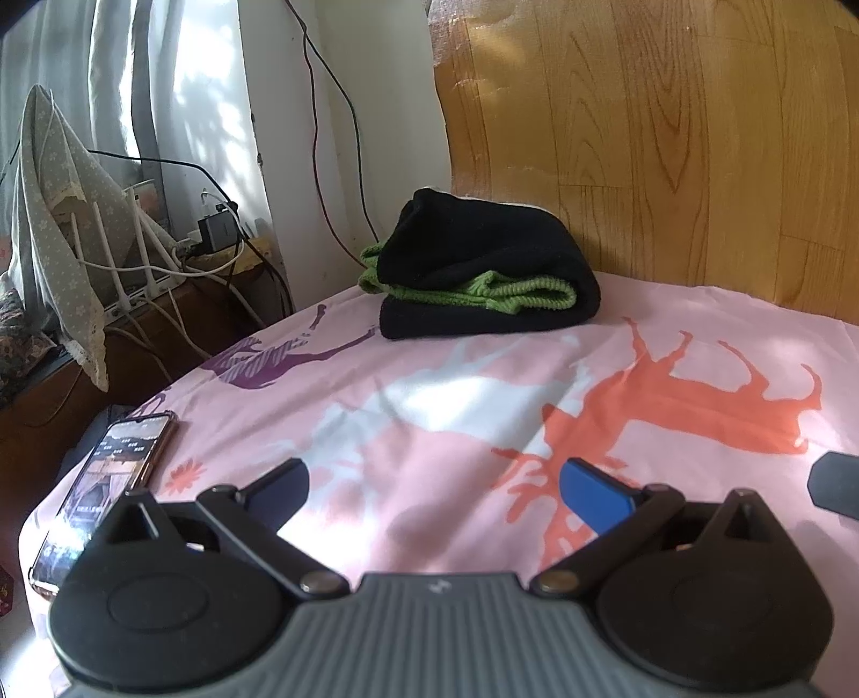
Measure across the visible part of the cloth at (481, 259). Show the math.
Physical size: about 17.0 cm
Endpoints: (374, 265), (582, 254)
Size in pixels = sqrt((582 - 374)^2 + (265 - 254)^2) = 208 px
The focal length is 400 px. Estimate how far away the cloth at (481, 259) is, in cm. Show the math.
Depth = focal length * physical size / size in pixels = 400 * 17.0 / 208 = 32.7 cm
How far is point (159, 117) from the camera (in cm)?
53.8
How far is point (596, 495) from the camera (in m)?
0.109
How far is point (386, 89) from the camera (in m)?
0.449
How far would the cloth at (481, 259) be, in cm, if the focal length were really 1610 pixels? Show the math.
Depth = focal length * physical size / size in pixels = 1610 * 17.0 / 208 = 131.6 cm
